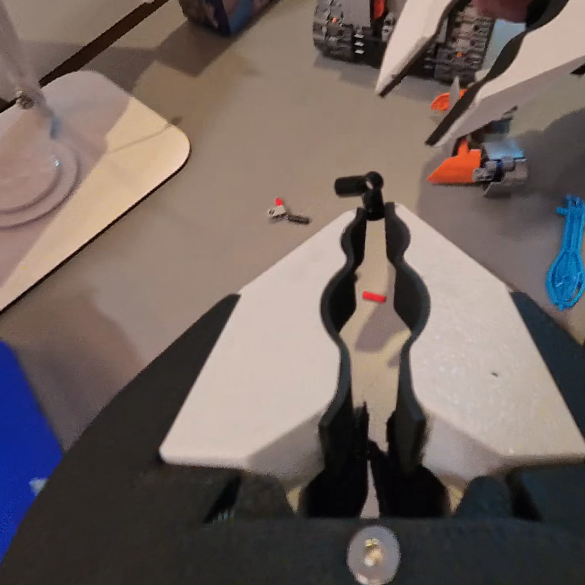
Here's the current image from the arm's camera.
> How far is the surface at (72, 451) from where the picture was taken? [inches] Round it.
It's roughly 3 inches from the lens.
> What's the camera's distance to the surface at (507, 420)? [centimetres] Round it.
I'd estimate 6 centimetres.
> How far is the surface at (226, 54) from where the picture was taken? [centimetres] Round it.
The depth is 43 centimetres.
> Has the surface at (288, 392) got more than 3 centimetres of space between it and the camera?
yes
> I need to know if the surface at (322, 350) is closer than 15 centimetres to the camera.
yes
